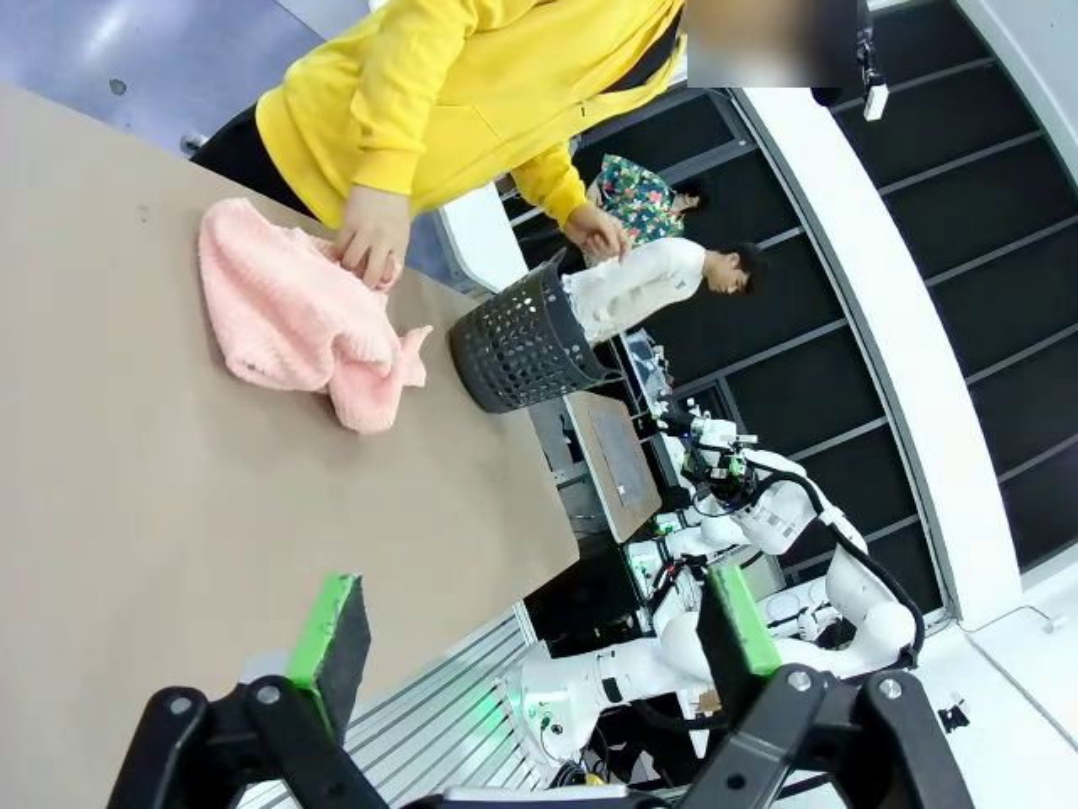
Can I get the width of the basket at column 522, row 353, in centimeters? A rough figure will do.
23 cm
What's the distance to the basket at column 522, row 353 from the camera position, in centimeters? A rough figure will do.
100 cm
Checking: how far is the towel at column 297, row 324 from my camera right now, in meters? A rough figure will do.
0.58 m
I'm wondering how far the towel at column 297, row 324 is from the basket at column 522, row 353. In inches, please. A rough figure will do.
19 in
